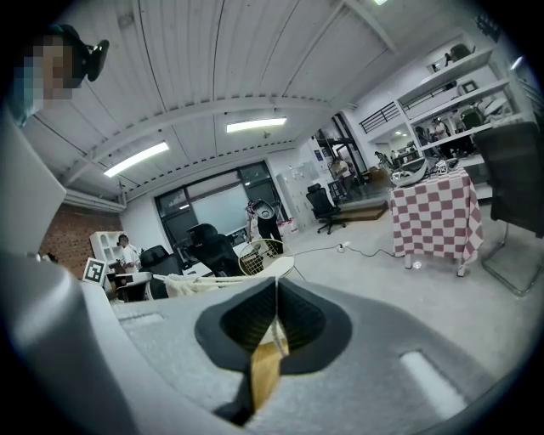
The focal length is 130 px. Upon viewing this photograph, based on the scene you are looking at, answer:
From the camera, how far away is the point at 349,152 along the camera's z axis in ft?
19.447

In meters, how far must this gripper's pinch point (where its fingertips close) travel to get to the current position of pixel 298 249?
2.632

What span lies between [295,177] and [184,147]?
2.978 meters

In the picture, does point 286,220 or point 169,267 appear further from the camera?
point 286,220

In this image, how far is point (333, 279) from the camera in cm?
132.5

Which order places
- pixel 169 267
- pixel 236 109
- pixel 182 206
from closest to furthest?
pixel 169 267, pixel 236 109, pixel 182 206

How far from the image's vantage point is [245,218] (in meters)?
3.889

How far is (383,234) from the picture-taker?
5.304ft

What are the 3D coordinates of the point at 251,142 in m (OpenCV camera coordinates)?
(-0.687, -2.031, 3.359)

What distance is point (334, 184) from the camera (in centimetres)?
463.1

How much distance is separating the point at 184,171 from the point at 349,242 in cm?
417.9

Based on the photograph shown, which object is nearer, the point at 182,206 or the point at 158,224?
the point at 158,224

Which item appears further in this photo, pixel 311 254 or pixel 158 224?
pixel 158 224

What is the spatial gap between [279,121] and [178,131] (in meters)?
1.938

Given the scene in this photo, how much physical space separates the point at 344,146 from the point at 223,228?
7.082 meters

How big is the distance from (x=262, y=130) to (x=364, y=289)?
3.720m

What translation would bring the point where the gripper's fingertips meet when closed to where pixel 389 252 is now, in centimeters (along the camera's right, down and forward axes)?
(139.0, 42.3, 110.8)

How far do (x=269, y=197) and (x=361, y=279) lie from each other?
3.512 m

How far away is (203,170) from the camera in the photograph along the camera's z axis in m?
3.194

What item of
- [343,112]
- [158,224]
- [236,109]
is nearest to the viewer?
[236,109]

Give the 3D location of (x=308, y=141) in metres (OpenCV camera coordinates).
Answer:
(1.346, -2.883, 4.665)

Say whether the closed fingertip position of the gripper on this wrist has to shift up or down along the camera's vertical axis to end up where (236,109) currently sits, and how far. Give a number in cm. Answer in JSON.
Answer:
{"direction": "up", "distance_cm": 178.6}

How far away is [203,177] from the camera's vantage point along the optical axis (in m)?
3.535

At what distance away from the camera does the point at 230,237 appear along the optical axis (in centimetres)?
369.2

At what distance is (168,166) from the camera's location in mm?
2548

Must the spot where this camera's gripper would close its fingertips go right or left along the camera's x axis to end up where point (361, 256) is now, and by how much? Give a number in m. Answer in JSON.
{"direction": "right", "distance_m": 1.144}

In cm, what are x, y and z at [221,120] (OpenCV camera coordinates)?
(-105.0, -182.1, 207.7)
